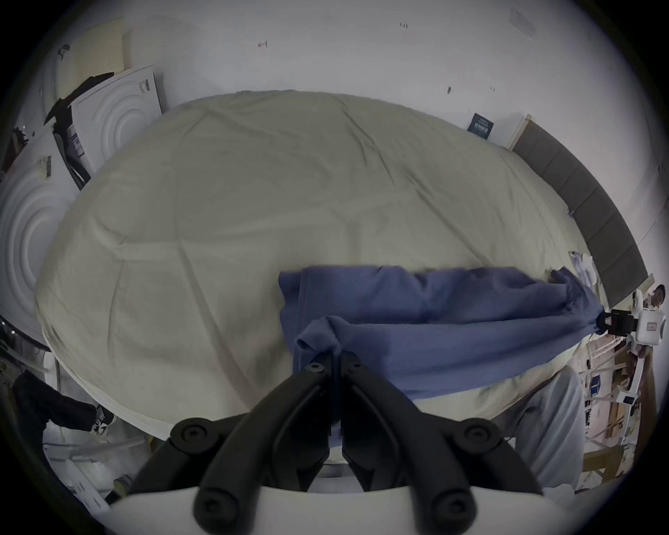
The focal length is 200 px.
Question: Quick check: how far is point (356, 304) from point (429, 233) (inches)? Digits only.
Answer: 6.0

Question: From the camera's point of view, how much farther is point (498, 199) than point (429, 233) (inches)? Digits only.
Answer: 4.2

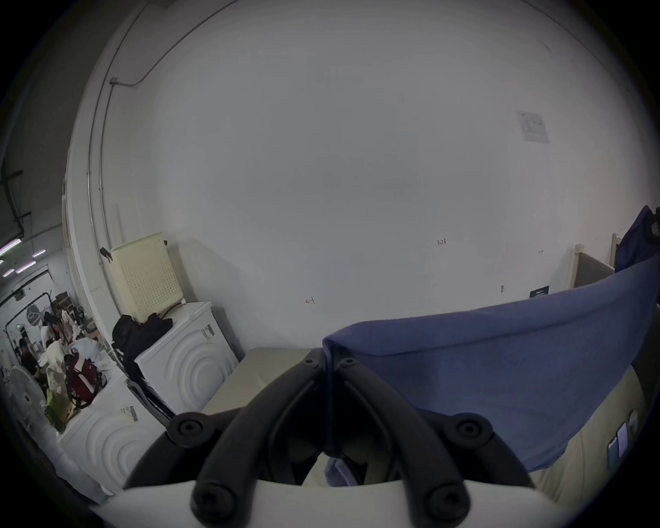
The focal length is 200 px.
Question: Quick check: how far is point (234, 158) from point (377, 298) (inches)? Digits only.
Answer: 38.5

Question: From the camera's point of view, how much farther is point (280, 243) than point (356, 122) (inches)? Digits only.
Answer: 9.5

